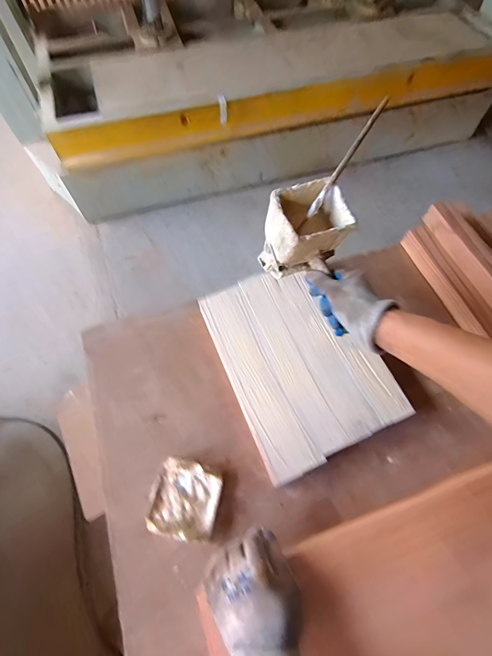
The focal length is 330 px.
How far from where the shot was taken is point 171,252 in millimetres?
1699

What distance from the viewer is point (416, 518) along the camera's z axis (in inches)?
19.56

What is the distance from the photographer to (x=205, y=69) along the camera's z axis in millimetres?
1680

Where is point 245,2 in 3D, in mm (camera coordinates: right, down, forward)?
(-5, -1829, 1829)

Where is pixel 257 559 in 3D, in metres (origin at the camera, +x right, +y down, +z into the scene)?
(0.015, 0.294, 0.412)

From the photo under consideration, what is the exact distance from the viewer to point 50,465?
138.9 centimetres

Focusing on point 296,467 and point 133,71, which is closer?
point 296,467

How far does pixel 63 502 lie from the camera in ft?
4.56

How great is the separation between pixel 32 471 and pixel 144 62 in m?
1.94

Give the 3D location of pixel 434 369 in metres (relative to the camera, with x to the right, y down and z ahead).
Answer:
(0.229, 0.051, 0.396)

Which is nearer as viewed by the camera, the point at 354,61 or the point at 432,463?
the point at 432,463

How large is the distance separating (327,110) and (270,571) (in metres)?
1.90

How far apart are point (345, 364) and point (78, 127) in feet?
5.06

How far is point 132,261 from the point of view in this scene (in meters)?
1.69

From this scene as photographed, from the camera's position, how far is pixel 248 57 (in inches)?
67.33

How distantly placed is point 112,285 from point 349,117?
1493mm

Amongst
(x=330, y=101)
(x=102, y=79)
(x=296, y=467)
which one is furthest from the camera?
(x=330, y=101)

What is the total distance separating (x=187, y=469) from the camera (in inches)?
21.88

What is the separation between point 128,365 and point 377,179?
1.79 metres

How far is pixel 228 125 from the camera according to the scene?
156.2 cm

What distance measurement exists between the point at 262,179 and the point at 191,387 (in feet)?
5.09

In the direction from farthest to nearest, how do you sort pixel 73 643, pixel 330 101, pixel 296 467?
pixel 330 101
pixel 73 643
pixel 296 467

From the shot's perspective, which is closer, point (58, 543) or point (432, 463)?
point (432, 463)
